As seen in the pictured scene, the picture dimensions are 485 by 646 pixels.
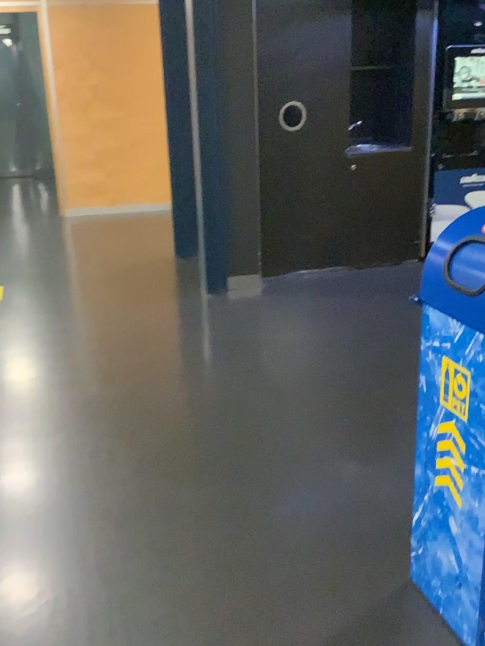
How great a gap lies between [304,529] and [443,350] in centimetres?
97

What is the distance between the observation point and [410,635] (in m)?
2.03

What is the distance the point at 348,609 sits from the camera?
2.15 m

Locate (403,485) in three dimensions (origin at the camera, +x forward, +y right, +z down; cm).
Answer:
(277, 58, 58)

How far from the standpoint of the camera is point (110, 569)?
7.71 feet

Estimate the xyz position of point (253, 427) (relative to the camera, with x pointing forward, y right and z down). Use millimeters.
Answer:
(3257, 46, 438)

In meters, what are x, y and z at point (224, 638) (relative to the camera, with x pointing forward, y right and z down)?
(2.04, -0.05, 0.84)

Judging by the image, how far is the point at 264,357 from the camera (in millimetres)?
4007

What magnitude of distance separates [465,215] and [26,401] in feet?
7.65

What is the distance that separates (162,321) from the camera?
15.2ft

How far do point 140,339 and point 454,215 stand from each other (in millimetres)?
2646

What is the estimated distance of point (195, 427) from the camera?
328 cm

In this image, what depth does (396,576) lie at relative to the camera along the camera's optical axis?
2.29 metres

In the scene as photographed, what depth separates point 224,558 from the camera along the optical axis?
7.82 ft

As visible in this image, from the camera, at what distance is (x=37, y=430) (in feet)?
10.8
